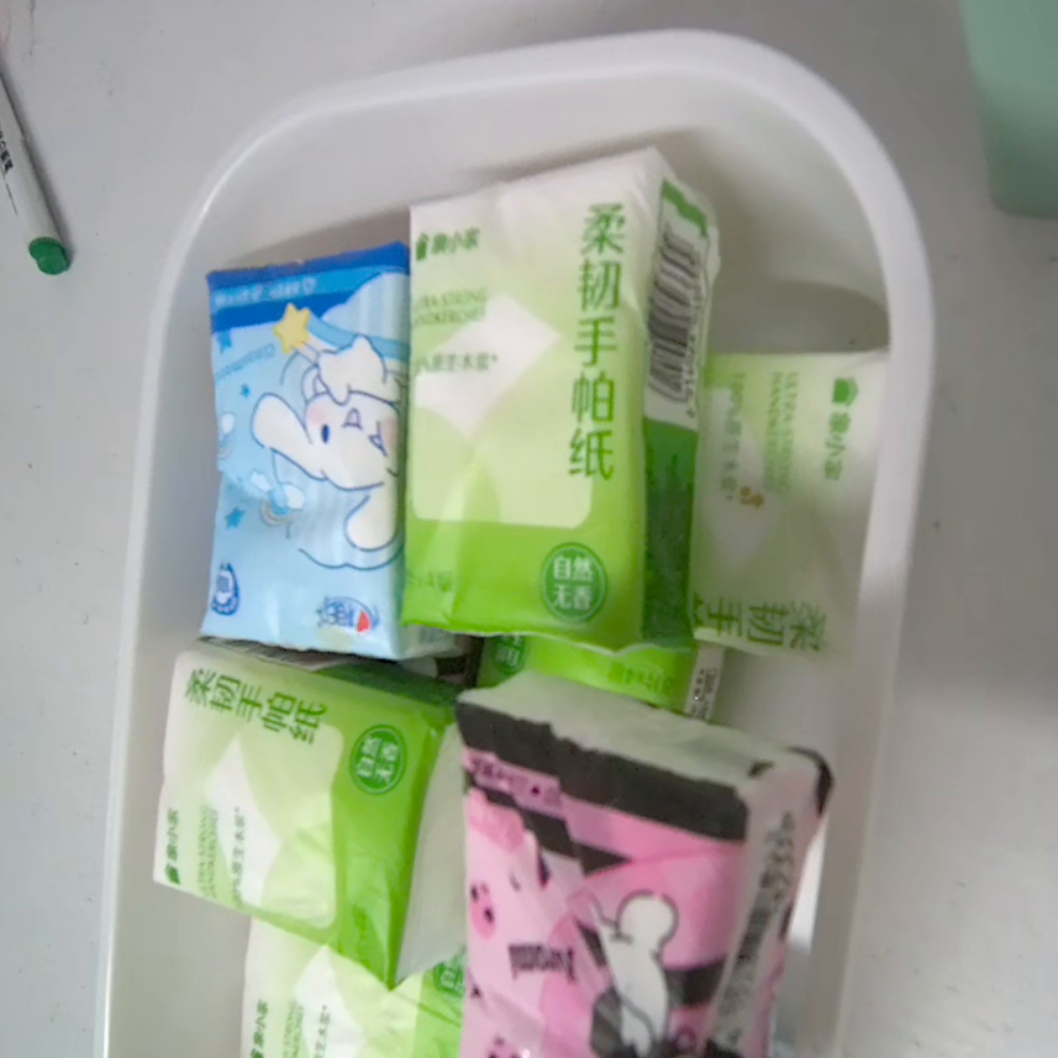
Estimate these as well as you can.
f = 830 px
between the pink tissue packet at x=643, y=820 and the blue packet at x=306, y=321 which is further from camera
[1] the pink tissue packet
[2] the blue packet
2
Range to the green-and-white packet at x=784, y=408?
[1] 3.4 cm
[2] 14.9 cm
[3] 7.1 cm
2
